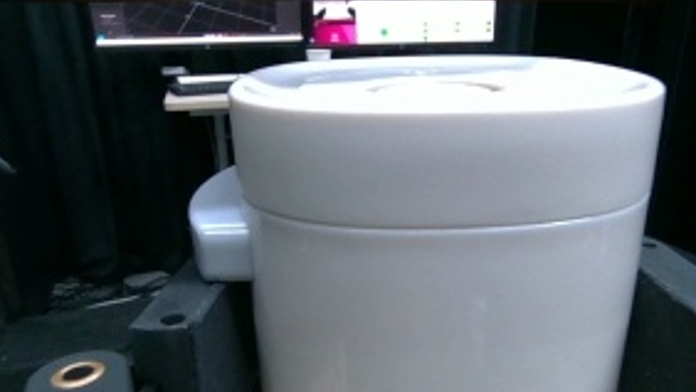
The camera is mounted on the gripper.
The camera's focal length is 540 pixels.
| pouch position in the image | no pouch in view |
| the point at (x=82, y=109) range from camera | 6 feet |
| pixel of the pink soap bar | not found |
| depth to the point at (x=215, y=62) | 6 feet |
